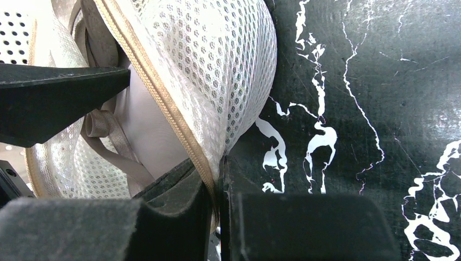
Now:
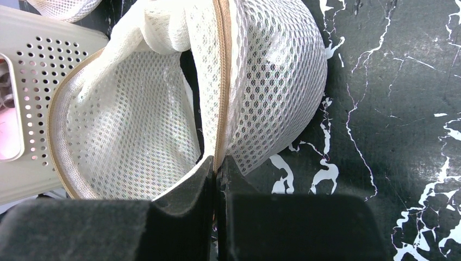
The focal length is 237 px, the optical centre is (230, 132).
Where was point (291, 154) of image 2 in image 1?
[281, 119]
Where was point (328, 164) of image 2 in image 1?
[324, 128]
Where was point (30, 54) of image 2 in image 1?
out of view
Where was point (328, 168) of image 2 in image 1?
[324, 133]
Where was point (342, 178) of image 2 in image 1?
[342, 143]
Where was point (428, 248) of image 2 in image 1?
[447, 219]
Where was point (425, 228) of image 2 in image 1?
[444, 196]
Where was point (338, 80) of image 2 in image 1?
[331, 20]
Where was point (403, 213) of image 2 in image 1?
[416, 180]
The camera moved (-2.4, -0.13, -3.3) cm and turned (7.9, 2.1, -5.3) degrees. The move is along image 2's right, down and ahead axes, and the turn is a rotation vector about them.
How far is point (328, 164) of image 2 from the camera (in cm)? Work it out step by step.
Same point in image 1: (324, 128)
Lens distortion: small
Corrected for the turn = (324, 128) rotated by (-7.9, -2.1, 5.3) degrees = (313, 169)
Parallax in x = 313 − 328 = -15 px
Pixels from centre = 313 − 230 = 83 px
Depth = (focal length × move right − pixels from centre × move ahead) ÷ parallax = (237 × (-2.4) − 83 × (-3.3)) ÷ (-15) = (-568.8 − (-273.9)) ÷ (-15) = -294.9 ÷ (-15) = 19.7 cm
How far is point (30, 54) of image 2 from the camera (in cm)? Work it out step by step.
Same point in image 1: out of view, so can't triangulate
Depth ≈ 27.9 cm
